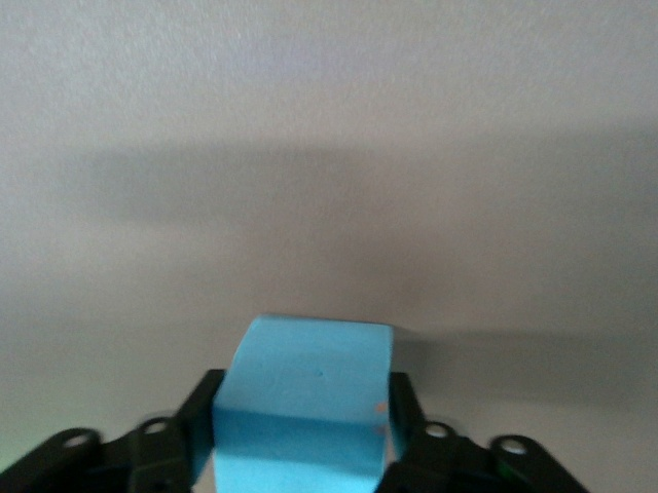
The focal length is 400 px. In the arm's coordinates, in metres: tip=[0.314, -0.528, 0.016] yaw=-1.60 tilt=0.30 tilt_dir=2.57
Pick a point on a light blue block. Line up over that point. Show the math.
Light blue block: pixel (300, 411)
Spot straight below the gripper: (307, 401)
Error right in the image ≈ 0.006 m
Error up in the image ≈ 0.025 m (measured in the arm's xy plane; from this camera angle, the point appears below the landing spot)
Image right, in the arm's axes = (cos(yaw), sin(yaw)) = (cos(-1.60), sin(-1.60)) = (-0.029, -1.000)
Image up, in the arm's axes = (-sin(yaw), cos(yaw)) = (1.000, -0.029)
Move = error right × image right + error up × image up = 0.006 × (-0.029, -1.000) + 0.025 × (1.000, -0.029) = (0.025, -0.007) m
New position = tip + move = (0.314, -0.528) + (0.025, -0.007) = (0.339, -0.535) m
Length of the move = √(0.025² + (-0.007)²) = 0.026 m
Lined up to begin with (within 0.02 m)? 0.026 ≥ 0.02, so no
